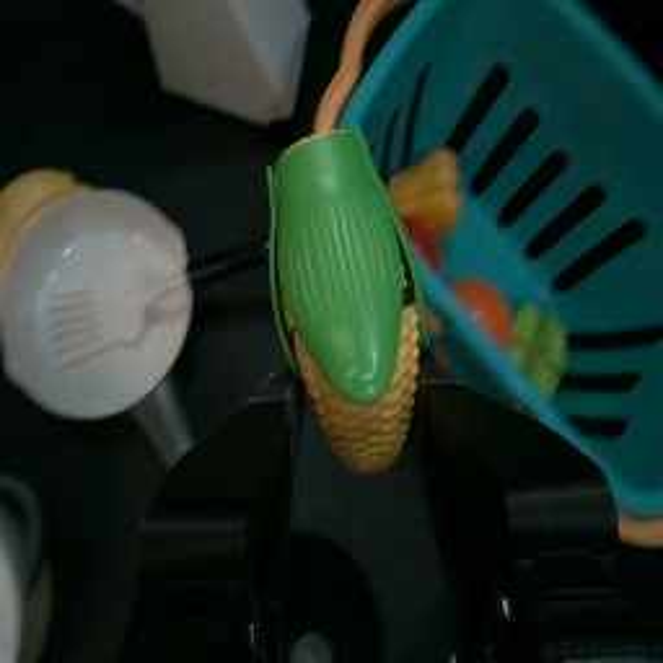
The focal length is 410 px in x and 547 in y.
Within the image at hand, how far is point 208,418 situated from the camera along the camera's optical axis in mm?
292

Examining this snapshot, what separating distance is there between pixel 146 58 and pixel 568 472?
38.9cm

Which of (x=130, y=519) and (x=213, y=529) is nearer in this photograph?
(x=213, y=529)

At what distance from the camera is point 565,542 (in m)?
0.07

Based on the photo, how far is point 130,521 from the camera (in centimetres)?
27.4

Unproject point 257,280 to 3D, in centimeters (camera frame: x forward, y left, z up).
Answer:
(31.8, 5.7, 3.0)

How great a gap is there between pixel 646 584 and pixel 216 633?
37.5cm

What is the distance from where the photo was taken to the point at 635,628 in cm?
6.4

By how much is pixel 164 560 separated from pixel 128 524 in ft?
0.79

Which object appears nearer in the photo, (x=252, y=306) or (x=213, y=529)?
(x=213, y=529)

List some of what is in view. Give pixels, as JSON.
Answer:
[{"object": "corn", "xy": [348, 293]}]

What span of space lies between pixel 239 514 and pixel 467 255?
30.8 centimetres

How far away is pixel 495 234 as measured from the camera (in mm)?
347

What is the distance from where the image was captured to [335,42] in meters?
0.37

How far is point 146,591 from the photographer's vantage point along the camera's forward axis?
7.0cm

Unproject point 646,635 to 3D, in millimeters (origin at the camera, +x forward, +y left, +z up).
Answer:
(63, -49, -36)

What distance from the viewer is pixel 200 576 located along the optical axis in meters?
0.07
